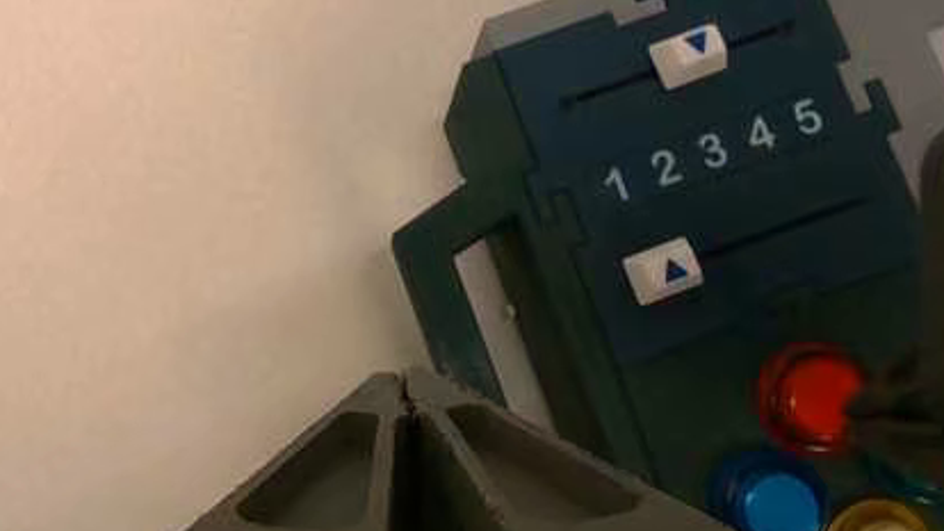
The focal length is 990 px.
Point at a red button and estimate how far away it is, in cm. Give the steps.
Pixel: (806, 386)
Opposite edges: (794, 447), (820, 346)
Size in the image = sqrt((820 - 794)**2 + (447 - 346)**2) = 104 px
Physical size ~ 2.9 cm
Depth = focal length * physical size / size in the image = 990 * 2.9 / 104 = 27.6 cm
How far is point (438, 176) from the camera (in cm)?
37.6
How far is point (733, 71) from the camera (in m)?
0.29
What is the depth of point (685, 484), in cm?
27.5
